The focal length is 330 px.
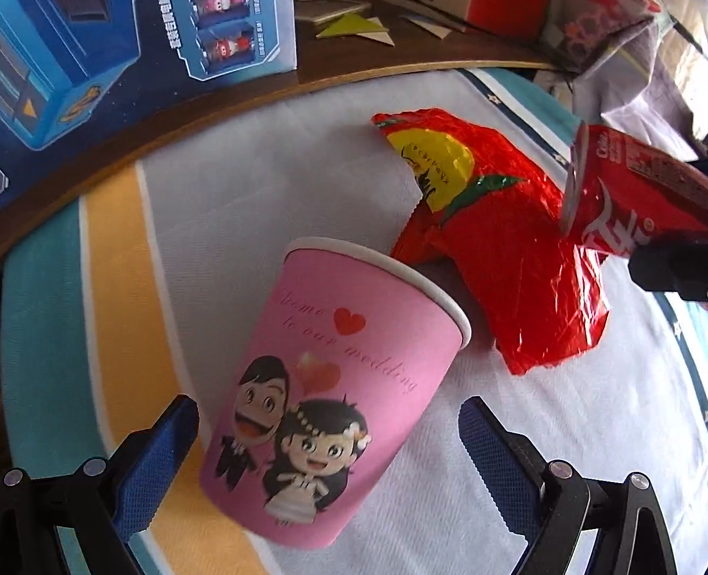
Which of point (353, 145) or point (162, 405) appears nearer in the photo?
point (162, 405)

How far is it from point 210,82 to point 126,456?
0.817 feet

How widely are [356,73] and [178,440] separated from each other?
11.09 inches

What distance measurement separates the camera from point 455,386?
0.470 ft

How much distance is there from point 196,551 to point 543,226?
0.212m

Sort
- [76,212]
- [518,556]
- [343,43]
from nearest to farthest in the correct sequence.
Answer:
[518,556]
[76,212]
[343,43]

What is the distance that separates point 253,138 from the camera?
0.210 meters

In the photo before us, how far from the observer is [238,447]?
0.079 m

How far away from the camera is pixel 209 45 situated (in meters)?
0.171

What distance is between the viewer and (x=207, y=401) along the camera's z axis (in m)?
0.131

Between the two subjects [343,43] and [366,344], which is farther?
[343,43]

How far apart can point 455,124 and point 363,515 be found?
8.91 inches

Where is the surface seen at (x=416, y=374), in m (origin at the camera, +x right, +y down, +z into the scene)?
(0.018, 0.024, 0.089)

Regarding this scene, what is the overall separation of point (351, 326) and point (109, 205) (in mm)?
205

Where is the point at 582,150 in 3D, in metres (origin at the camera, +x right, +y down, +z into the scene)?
(0.085, -0.052, 0.092)

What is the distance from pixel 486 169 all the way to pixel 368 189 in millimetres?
73

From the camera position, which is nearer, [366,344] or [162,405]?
[366,344]

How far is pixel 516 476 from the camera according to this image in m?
0.069

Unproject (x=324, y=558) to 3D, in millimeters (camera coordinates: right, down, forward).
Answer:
(-10, 114, 103)

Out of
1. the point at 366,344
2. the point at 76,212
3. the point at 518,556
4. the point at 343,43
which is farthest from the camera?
the point at 343,43

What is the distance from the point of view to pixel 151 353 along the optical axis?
138 mm

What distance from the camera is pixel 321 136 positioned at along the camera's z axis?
21.5 centimetres

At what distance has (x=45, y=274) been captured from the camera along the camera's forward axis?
0.493ft
